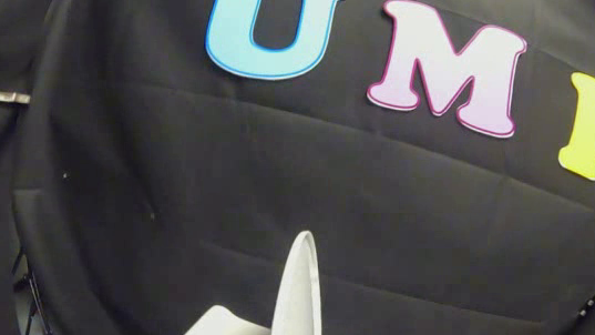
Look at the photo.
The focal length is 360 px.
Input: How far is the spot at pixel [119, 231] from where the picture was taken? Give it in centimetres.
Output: 98.3
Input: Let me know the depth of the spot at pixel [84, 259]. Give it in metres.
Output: 0.989
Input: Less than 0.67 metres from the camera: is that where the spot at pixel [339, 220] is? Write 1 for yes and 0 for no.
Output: 0
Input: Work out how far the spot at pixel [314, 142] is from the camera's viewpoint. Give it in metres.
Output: 0.883
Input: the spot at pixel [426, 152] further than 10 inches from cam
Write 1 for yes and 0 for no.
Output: 1
